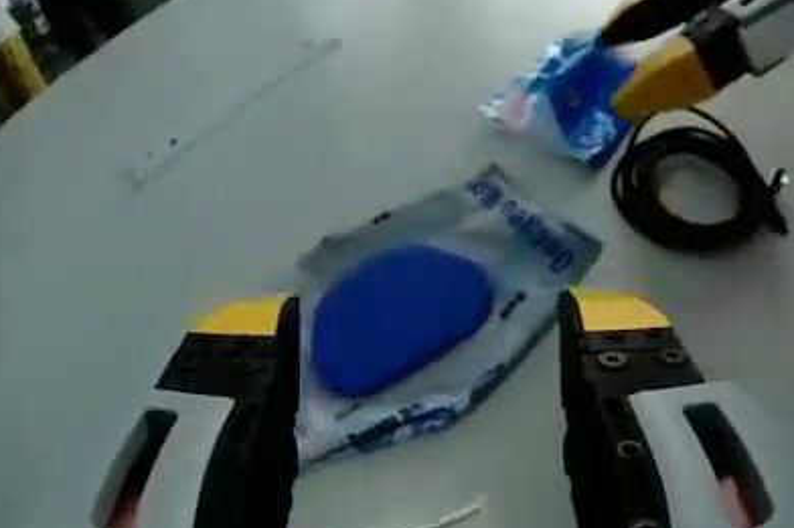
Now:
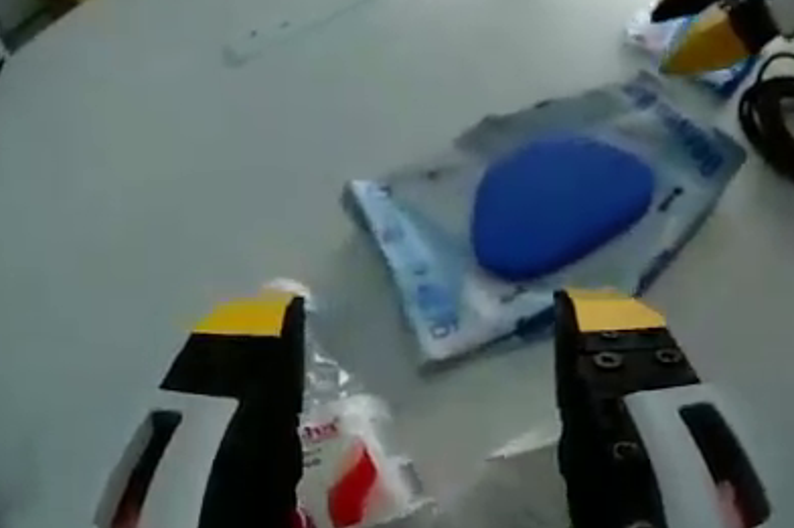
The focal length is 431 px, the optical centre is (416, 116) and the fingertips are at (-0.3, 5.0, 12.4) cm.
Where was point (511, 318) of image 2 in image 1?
[343, 434]
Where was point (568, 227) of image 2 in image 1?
[399, 345]
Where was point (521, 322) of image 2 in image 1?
[352, 437]
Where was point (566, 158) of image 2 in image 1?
[404, 272]
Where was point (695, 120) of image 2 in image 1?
[544, 214]
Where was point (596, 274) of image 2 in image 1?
[430, 389]
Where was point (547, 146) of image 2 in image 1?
[387, 260]
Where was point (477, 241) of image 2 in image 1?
[315, 363]
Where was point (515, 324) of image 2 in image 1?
[347, 439]
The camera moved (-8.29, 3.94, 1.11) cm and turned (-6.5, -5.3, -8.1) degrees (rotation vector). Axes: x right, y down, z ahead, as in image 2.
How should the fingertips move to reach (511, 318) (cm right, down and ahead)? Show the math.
Match in image 1: (343, 434)
Lens distortion: too large to triangulate
Depth ~ 18.0 cm
Right of the camera ~ 4.4 cm
Down from the camera ~ 9.3 cm
Offset = (right, down, depth) - fingertips = (4.4, 9.3, 18.0) - (-0.3, 5.0, 12.4) = (4.7, 4.3, 5.6) cm
If I closed now, would that point be between the fingertips? no
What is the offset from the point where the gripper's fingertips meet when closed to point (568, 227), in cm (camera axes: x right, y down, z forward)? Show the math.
Match in image 1: (399, 345)
Lens distortion: too large to triangulate
Depth ~ 20.9 cm
Right of the camera ~ 7.8 cm
Down from the camera ~ 5.8 cm
Offset = (right, down, depth) - fingertips = (7.8, 5.8, 20.9) - (-0.3, 5.0, 12.4) = (8.1, 0.8, 8.5) cm
If I closed now, would that point be between the fingertips? no
